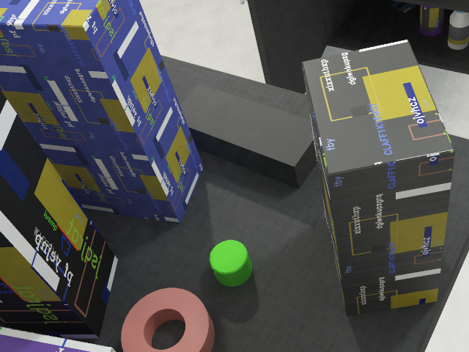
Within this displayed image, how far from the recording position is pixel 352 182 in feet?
1.039

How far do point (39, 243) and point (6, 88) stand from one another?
0.121 metres

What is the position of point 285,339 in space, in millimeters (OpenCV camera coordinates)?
(37, 119, 437)

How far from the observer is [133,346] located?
1.437 ft

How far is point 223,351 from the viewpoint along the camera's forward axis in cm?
44.2

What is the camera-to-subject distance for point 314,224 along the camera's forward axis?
0.494m

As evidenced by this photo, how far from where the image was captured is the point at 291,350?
0.431 m

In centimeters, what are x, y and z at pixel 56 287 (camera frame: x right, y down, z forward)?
(-12.1, 7.6, 41.0)

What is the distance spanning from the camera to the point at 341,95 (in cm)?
34.3

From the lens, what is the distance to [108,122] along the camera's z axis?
1.412 ft

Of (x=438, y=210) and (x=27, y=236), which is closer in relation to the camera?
(x=438, y=210)

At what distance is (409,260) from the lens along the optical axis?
384 mm

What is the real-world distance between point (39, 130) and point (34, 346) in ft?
0.530

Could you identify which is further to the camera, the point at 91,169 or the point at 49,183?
the point at 91,169

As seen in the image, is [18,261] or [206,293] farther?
[206,293]

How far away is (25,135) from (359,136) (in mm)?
209

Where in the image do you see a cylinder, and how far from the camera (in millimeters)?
[231,262], 461 millimeters

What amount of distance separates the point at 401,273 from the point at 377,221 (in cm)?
6.7
